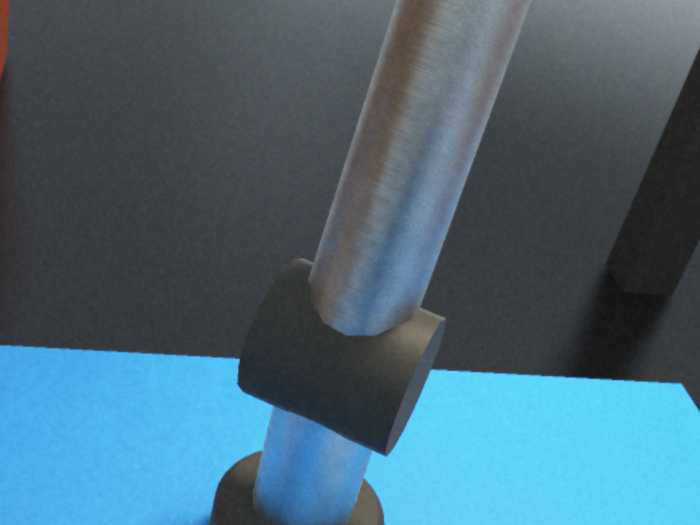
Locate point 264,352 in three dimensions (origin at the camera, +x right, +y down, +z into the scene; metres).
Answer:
(-0.034, 0.036, 0.392)

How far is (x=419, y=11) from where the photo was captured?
1.141 feet

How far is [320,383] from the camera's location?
15.24 inches

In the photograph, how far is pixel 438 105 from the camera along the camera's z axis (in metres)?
0.35

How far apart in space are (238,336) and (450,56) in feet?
4.44

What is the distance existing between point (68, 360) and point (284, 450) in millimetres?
192

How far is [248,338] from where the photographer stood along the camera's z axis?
15.44 inches

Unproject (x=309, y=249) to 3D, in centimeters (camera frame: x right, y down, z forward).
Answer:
(-7.8, -2.5, 193.7)

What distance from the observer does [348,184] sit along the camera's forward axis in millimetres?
376

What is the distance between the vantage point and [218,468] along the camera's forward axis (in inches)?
20.38

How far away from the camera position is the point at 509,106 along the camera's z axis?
2789mm

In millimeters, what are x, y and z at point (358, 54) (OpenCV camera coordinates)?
(23, -601, 2855)

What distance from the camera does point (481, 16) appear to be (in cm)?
34.2

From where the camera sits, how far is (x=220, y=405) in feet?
1.83

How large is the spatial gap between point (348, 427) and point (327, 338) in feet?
0.12
